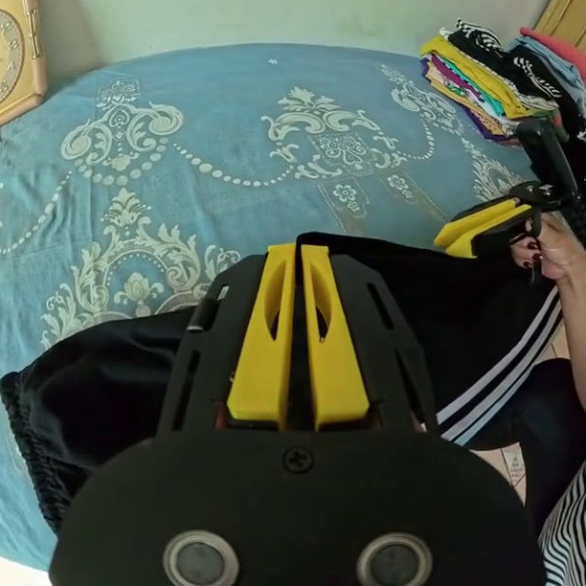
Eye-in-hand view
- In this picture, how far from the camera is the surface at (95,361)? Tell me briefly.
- The camera sees the surface at (95,361) at a depth of 27.5cm.
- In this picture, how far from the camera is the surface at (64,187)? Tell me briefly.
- The camera sees the surface at (64,187) at a depth of 38.6cm.
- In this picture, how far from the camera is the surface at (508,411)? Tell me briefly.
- The camera sees the surface at (508,411) at a depth of 40.4cm.
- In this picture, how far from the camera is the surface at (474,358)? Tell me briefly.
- The camera sees the surface at (474,358) at a depth of 37.6cm.
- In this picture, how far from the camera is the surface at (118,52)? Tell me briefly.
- The camera sees the surface at (118,52) at a depth of 51.1cm.
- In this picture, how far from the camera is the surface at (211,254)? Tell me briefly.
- The camera sees the surface at (211,254) at a depth of 39.6cm.
